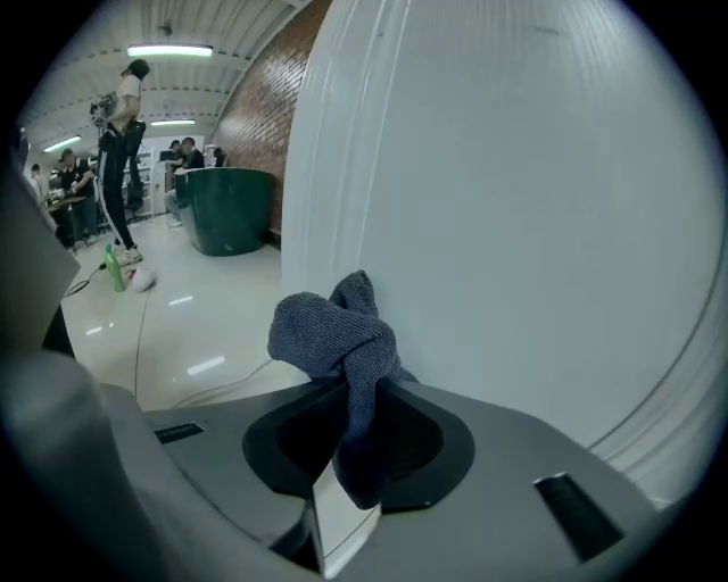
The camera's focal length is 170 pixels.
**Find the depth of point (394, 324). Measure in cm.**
11.1 centimetres

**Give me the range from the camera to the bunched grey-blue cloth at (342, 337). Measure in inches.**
3.6 inches

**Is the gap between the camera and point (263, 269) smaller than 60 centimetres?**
no

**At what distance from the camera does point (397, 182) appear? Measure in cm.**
8.3 centimetres

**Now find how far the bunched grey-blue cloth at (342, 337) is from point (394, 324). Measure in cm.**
3.7 centimetres

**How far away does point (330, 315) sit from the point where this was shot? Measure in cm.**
9.1 centimetres

